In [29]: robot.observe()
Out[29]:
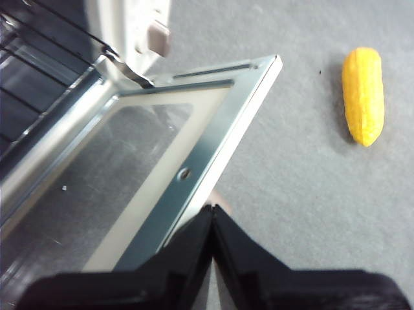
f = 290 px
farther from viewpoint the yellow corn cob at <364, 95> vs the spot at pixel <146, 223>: yellow corn cob at <364, 95>
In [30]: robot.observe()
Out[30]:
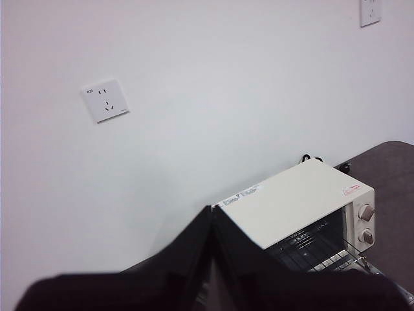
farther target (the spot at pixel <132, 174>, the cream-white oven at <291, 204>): spot at pixel <132, 174>
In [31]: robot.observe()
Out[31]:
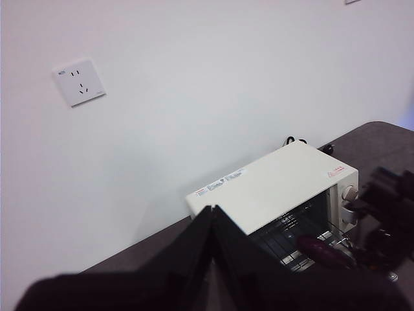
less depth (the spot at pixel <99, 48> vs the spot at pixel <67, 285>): spot at pixel <67, 285>
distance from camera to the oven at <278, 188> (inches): 26
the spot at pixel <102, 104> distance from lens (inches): 28
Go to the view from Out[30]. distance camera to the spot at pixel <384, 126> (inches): 45
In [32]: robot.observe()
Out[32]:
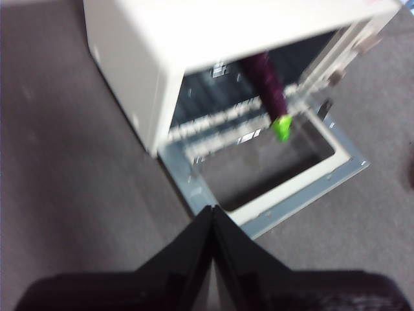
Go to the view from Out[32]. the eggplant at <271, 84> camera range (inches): 15
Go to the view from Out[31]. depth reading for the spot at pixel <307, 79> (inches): 38
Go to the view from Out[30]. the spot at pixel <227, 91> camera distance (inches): 33
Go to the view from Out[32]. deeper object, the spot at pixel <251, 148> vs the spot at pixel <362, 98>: spot at pixel <362, 98>
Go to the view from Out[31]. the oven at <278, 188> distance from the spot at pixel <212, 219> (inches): 23
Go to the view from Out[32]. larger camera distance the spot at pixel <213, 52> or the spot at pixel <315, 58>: spot at pixel <315, 58>
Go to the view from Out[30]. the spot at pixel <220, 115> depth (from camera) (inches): 34
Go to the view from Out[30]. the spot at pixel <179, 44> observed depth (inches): 29
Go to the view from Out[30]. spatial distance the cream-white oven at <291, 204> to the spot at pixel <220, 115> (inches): 13
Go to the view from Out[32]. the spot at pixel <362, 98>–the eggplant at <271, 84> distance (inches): 12
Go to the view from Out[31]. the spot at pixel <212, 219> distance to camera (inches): 4
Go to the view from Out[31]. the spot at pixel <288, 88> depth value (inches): 37
